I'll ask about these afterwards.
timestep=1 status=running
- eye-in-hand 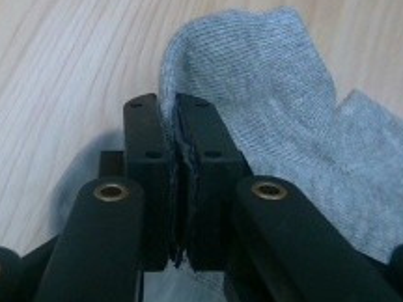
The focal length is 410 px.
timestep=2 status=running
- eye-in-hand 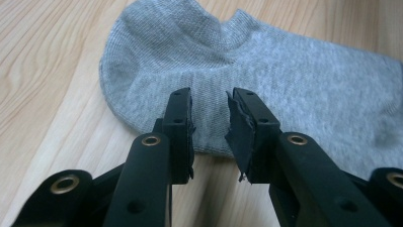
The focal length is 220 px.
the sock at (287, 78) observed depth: 11.2 cm
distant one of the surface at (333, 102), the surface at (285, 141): The surface at (333, 102)
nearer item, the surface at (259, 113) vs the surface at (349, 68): The surface at (259, 113)
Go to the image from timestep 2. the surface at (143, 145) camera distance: 6.8 cm
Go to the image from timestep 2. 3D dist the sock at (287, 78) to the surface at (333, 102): 2.5 cm
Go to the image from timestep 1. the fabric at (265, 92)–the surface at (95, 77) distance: 7.9 cm
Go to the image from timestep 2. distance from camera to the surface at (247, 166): 7.8 cm
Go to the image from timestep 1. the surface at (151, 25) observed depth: 18.7 cm
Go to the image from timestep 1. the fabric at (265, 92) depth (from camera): 13.8 cm
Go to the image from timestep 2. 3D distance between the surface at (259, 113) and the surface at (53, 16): 15.6 cm
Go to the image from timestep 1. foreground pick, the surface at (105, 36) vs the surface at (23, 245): The surface at (23, 245)
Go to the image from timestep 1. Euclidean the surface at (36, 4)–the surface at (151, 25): 5.8 cm
